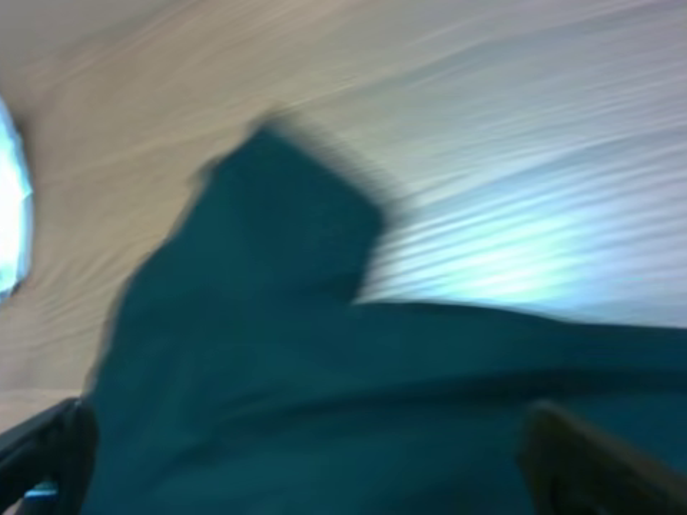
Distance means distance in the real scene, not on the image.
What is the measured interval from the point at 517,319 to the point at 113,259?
13.86 inches

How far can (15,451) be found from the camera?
6.6 cm

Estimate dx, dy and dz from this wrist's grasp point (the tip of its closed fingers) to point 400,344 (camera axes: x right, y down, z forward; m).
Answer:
(0.046, 0.025, 0.231)

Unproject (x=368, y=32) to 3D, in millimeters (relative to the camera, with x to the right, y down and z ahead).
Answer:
(20, -189, 389)

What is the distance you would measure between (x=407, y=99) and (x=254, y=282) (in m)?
0.188

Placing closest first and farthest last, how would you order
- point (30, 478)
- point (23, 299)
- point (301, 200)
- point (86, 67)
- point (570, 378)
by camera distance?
point (30, 478) < point (570, 378) < point (301, 200) < point (23, 299) < point (86, 67)

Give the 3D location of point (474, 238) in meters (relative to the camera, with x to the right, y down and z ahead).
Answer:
(0.090, -0.013, 0.329)

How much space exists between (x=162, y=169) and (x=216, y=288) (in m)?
0.137

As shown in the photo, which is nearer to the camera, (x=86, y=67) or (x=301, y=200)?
(x=301, y=200)

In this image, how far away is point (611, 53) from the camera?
12.85 inches

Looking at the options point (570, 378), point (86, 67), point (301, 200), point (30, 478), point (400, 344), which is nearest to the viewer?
point (30, 478)

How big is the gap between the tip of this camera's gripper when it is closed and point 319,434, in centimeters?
25.0

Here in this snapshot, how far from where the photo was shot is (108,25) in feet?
1.544

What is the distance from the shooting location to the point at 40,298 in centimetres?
44.4

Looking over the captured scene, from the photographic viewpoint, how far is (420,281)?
1.096ft

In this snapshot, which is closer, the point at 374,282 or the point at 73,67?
the point at 374,282

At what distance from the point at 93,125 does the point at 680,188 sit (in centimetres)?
51.0

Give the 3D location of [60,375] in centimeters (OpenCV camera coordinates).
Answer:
(-26.7, 11.2, 41.6)

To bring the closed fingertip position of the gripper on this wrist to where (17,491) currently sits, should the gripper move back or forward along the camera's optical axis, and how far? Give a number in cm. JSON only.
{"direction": "back", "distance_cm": 2.8}

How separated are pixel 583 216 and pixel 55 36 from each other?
53.8 centimetres

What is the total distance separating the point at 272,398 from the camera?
1.129 feet

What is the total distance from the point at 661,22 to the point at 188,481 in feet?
1.533

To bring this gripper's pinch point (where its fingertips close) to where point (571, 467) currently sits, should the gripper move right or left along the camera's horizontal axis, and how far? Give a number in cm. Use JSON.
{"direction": "right", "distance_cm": 4.6}

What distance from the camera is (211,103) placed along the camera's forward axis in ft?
1.397

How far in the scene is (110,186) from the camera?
445 mm

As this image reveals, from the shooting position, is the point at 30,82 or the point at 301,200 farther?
the point at 30,82

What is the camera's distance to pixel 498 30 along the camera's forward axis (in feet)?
1.162
